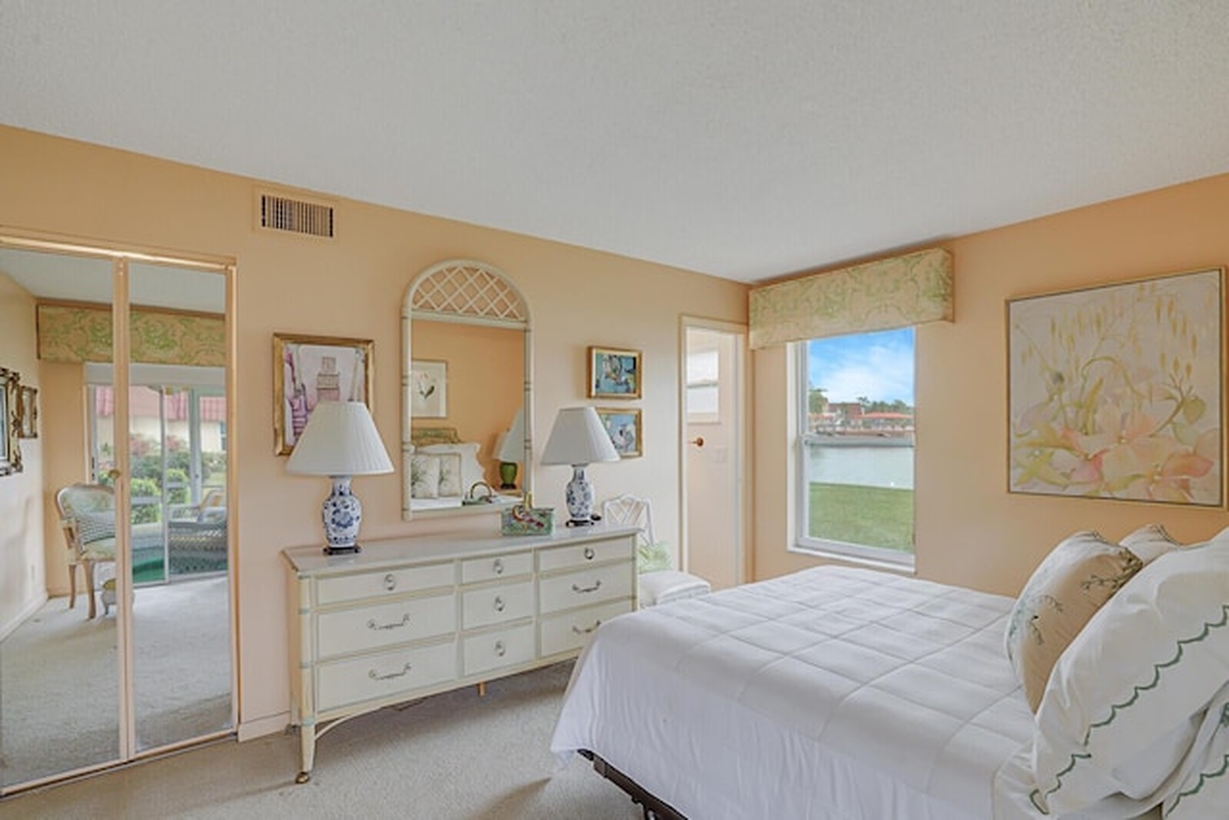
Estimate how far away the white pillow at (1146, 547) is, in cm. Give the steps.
Endpoints: (1118, 542), (1180, 545)
Physical size: about 19.4 cm
Apparent size = sqrt((1180 - 1118)^2 + (545 - 542)^2) = 62 px
Focal length: about 620 px
Depth = focal length * physical size / apparent size = 620 * 19.4 / 62 = 194.0 cm
